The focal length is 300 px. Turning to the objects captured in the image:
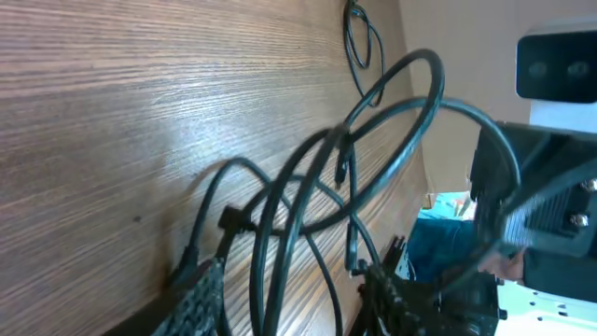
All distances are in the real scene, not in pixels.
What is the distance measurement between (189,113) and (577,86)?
0.242 meters

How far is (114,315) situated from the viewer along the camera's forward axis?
0.164 meters

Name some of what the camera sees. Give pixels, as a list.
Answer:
- cables [308, 177]

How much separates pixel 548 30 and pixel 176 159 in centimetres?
23.8

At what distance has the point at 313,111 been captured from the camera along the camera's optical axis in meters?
0.369

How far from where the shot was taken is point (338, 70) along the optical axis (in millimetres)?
441

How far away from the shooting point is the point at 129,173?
178mm

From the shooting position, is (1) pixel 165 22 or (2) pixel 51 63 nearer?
(2) pixel 51 63

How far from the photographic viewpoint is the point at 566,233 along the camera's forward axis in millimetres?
160

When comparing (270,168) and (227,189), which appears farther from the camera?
(270,168)

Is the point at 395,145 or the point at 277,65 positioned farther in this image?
the point at 395,145

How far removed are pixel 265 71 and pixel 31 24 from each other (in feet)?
0.592

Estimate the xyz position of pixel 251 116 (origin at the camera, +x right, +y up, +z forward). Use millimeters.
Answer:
(-43, 48, 273)

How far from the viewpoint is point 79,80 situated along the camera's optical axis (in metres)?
0.160

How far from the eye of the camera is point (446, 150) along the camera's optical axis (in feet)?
2.883

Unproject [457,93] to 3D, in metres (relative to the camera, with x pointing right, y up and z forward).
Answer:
(0.423, 0.201, 0.803)

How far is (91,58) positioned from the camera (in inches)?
6.53

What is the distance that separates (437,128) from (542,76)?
2.430 ft
